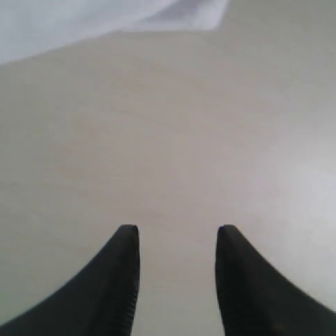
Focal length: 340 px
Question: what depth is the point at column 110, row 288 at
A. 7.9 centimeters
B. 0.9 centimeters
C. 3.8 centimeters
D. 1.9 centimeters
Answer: A.

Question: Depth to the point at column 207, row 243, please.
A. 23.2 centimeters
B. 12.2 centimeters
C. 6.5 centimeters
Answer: A.

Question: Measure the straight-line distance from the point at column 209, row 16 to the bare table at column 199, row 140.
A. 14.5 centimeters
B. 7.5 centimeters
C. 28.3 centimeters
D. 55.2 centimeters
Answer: B.

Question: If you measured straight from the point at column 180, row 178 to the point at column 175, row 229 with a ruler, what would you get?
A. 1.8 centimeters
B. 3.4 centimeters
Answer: B.

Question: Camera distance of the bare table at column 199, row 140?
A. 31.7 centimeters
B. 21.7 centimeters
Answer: B.

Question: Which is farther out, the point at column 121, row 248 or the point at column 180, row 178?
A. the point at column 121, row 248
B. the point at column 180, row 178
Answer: B.

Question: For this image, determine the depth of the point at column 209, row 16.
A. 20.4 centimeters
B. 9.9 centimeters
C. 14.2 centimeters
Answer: A.

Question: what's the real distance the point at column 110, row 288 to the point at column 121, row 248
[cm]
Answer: 2.0 centimeters

